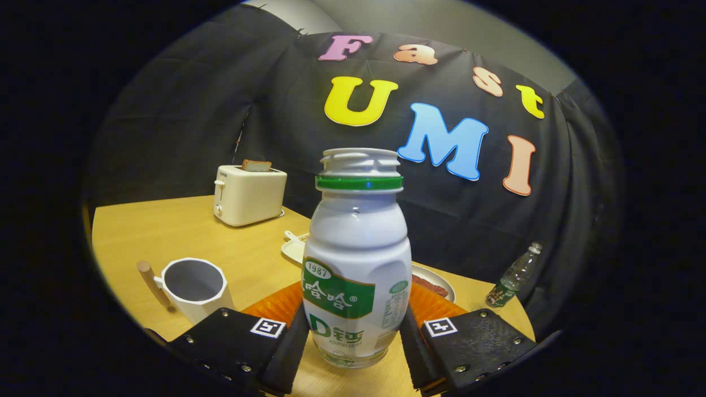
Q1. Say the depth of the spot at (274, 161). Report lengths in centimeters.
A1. 84

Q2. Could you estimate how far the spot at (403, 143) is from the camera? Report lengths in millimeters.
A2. 670

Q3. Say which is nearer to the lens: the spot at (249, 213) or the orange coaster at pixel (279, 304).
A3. orange coaster at pixel (279, 304)

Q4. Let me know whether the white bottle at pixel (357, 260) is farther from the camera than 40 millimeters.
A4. yes

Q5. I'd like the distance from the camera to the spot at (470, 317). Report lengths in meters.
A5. 0.06

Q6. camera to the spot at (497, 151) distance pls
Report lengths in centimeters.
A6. 55

